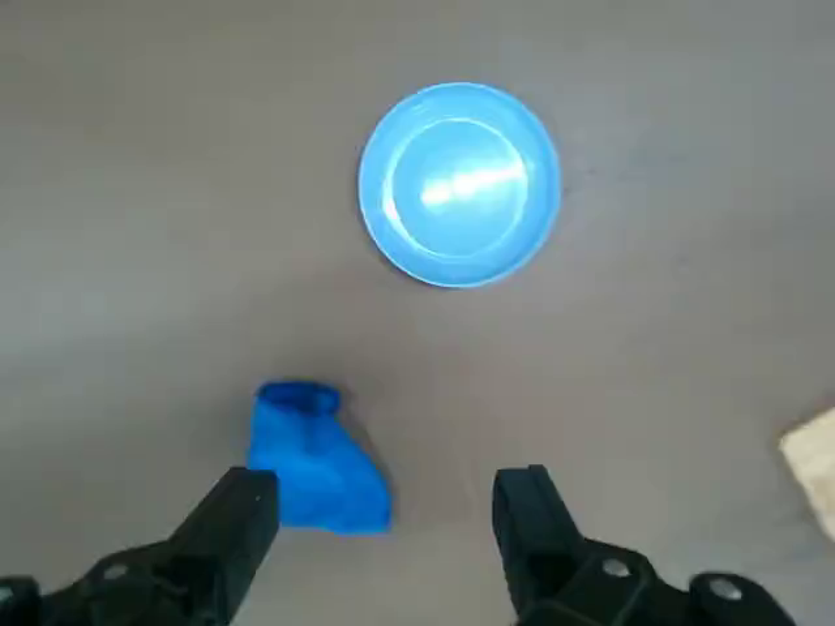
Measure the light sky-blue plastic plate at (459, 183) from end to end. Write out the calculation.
Actual size ≈ 19.9 cm
Endpoints: (459, 82), (459, 287)
Apparent size = 287 - 82 = 205 px
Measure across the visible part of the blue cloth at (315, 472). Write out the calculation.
Actual size ≈ 19.0 cm
Endpoints: (269, 384), (347, 533)
Apparent size = √((347 - 269)² + (533 - 384)²) = 168 px
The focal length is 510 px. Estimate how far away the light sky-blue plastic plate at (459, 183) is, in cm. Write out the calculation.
Distance from the camera = focal length × actual size / apparent size = 510 × 19.9 / 205 = 49.5 cm
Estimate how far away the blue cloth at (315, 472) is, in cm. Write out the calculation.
Distance from the camera = focal length × actual size / apparent size = 510 × 19.0 / 168 = 57.7 cm
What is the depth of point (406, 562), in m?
0.593
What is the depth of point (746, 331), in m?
0.555
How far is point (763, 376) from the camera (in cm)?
56.4
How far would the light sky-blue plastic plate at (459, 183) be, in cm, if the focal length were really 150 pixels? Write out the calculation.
Distance from the camera = focal length × actual size / apparent size = 150 × 19.9 / 205 = 14.6 cm
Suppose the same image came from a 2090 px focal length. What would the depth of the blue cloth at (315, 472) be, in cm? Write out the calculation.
Distance from the camera = focal length × actual size / apparent size = 2090 × 19.0 / 168 = 236.4 cm
